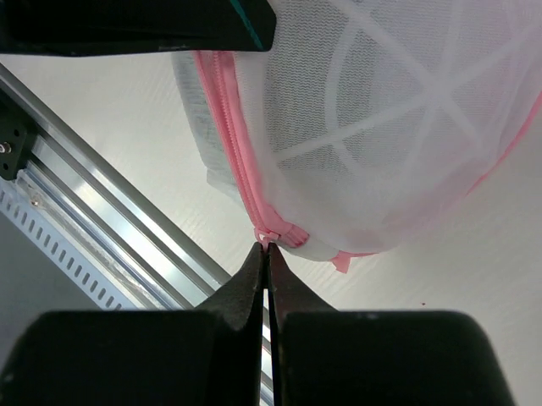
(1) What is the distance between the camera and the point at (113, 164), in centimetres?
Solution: approx. 27.3cm
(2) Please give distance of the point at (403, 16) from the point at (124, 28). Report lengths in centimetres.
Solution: approx. 9.8cm
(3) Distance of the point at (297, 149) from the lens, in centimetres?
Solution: approx. 13.4cm
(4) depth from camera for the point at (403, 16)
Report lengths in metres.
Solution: approx. 0.122m
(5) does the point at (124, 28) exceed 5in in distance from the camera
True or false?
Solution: false
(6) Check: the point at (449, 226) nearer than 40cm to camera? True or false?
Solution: true
